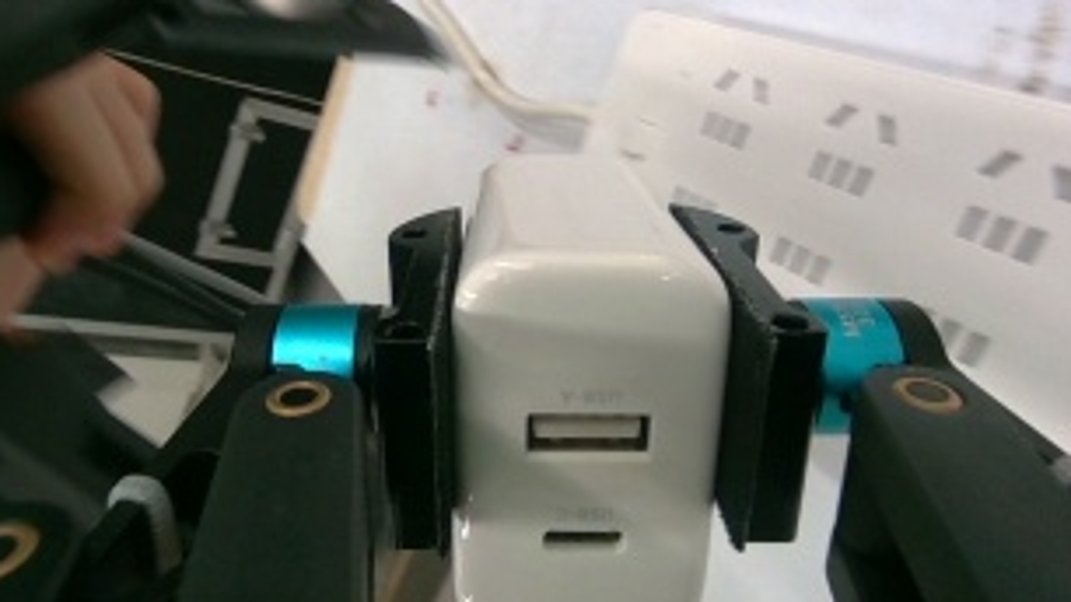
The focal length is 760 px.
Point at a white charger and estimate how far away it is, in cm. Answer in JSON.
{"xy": [593, 299], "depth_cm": 7.8}
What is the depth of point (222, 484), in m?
0.059
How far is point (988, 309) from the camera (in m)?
0.164
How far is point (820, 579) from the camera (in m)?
0.211
